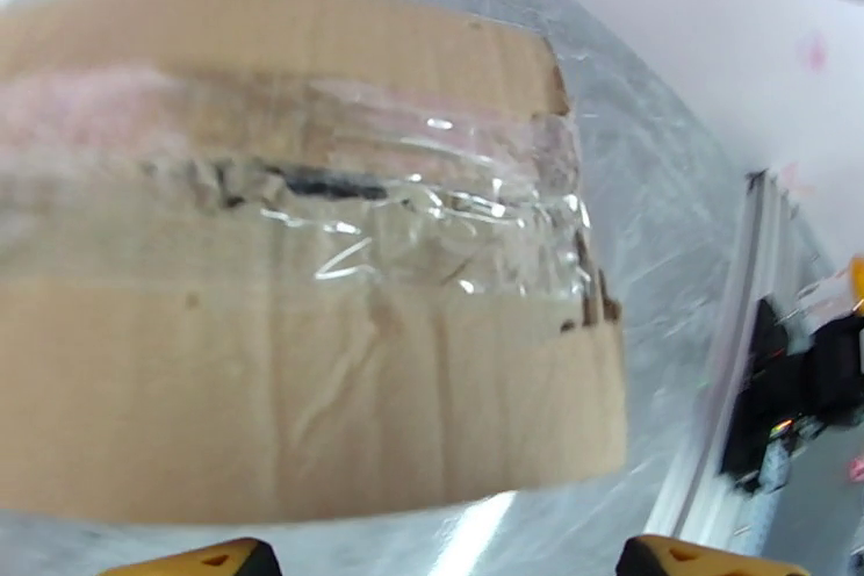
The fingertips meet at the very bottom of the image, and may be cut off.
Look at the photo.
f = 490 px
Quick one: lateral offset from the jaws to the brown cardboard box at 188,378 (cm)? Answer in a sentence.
The TCP must translate sideways to align with the brown cardboard box at 188,378, by 5.0 centimetres to the left.
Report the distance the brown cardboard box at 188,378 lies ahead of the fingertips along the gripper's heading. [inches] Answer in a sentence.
The approach depth from the fingertips to the brown cardboard box at 188,378 is about 0.3 inches.
